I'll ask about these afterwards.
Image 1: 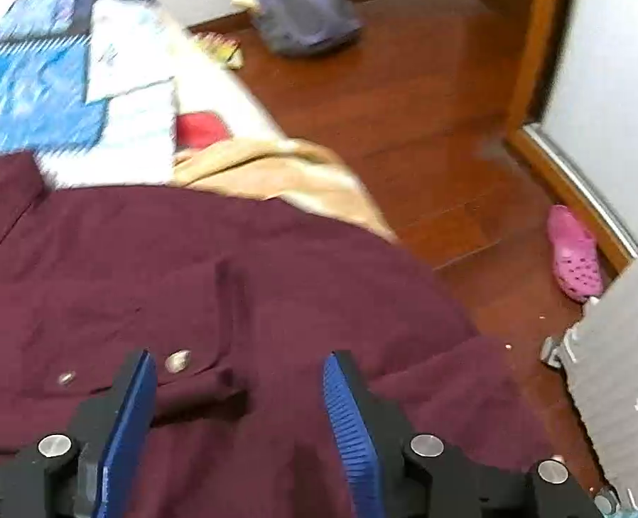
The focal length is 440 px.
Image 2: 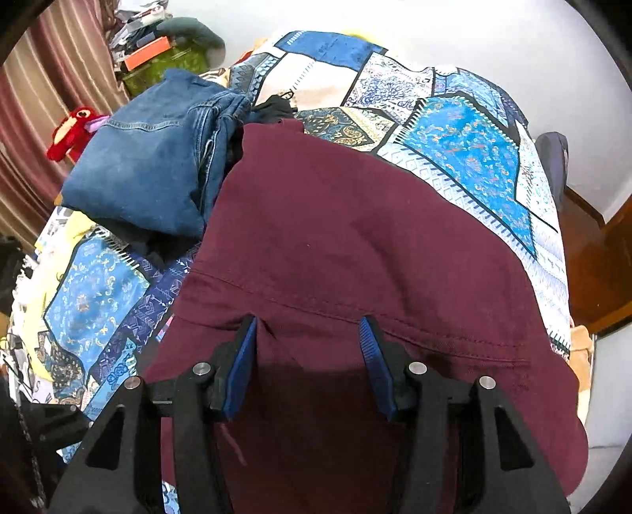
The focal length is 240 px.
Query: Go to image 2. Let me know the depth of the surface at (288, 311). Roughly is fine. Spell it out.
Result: Twelve centimetres.
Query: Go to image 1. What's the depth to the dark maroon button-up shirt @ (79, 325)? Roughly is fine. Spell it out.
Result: Twenty-six centimetres.
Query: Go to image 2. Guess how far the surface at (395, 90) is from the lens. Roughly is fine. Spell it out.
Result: Thirty-eight centimetres.
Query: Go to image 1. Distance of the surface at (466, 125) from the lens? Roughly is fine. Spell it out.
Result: One hundred seventeen centimetres.
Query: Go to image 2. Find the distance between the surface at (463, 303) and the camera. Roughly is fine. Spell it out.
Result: Eleven centimetres.
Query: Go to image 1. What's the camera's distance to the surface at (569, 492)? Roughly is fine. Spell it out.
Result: Six centimetres.
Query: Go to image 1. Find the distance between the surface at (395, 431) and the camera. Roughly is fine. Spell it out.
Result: Eight centimetres.
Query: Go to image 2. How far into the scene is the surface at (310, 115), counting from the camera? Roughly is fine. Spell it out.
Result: Thirty-one centimetres.
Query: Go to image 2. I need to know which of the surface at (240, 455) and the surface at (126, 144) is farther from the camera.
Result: The surface at (126, 144).
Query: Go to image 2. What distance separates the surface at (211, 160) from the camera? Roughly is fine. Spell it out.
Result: Twenty-one centimetres.
